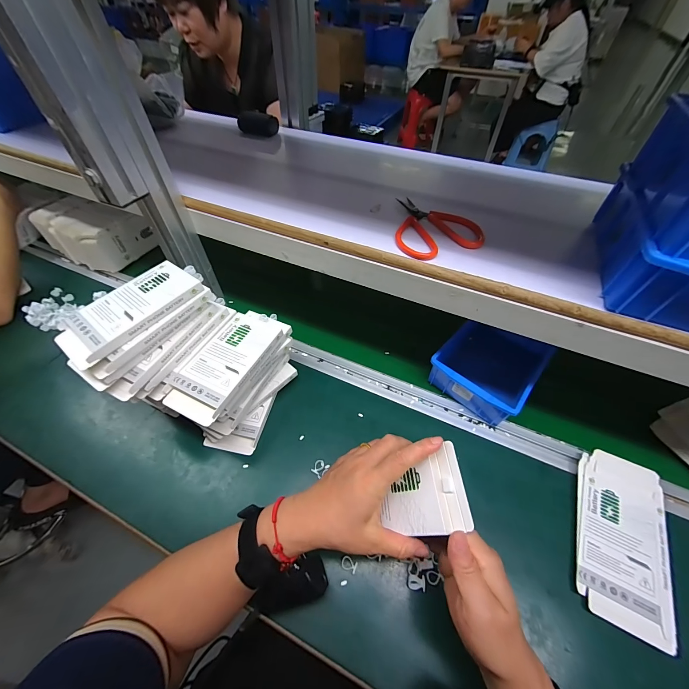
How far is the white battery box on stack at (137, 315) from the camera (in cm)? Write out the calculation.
Edge pixels: (64, 351), (185, 271)
Actual size across the view ≈ 17.1 cm
Size in pixels = √((185 - 64)² + (351 - 271)²) = 145 px
Focal length ≈ 300 px
Depth = focal length · actual size / size in pixels = 300 · 17.1 / 145 = 35.4 cm
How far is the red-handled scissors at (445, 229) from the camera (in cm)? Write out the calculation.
Edge pixels: (396, 201), (483, 231)
Actual size across the view ≈ 11.1 cm
Size in pixels = √((483 - 396)² + (231 - 201)²) = 92 px
Depth = focal length · actual size / size in pixels = 300 · 11.1 / 92 = 36.2 cm
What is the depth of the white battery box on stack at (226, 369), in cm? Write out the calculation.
Edge pixels: (267, 317), (182, 415)
Actual size across the view ≈ 16.9 cm
Size in pixels = √((267 - 182)² + (415 - 317)²) = 130 px
Depth = focal length · actual size / size in pixels = 300 · 16.9 / 130 = 39.0 cm
